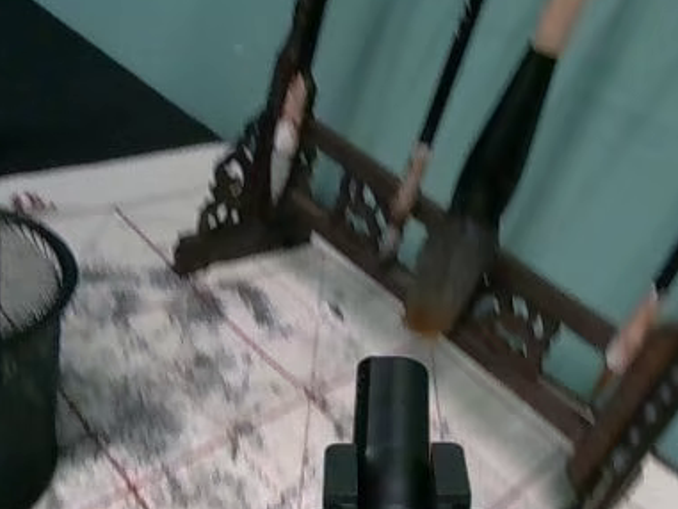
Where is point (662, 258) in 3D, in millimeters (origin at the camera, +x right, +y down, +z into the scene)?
(175, 2, 372)

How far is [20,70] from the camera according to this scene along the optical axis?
59.9 cm

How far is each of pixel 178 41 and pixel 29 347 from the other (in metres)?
0.445

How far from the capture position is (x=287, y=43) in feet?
1.234

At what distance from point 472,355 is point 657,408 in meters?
0.093

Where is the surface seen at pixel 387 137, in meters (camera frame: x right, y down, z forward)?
(0.033, -0.081, 0.483)

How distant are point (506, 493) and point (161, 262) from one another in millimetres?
235

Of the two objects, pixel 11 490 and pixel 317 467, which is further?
pixel 317 467

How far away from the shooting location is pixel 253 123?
0.393 meters

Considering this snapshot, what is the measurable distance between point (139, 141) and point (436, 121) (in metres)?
0.305

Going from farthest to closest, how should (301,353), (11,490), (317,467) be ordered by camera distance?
(301,353)
(317,467)
(11,490)

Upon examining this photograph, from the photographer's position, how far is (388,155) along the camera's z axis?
19.10 inches

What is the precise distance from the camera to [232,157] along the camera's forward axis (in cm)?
39.8

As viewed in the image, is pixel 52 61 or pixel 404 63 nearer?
pixel 404 63

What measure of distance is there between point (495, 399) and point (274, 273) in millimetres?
154

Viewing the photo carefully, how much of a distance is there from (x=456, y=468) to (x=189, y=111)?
525 millimetres

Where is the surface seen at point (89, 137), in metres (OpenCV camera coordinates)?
(-0.187, -0.088, 0.530)

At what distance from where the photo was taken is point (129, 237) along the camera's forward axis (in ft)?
1.436

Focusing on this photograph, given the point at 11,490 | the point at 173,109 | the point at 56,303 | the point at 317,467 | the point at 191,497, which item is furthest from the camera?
the point at 173,109

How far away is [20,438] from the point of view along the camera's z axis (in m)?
0.251

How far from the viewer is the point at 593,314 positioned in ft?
0.947

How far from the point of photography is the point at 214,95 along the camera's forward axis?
0.598 metres

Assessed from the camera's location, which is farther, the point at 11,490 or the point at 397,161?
the point at 397,161
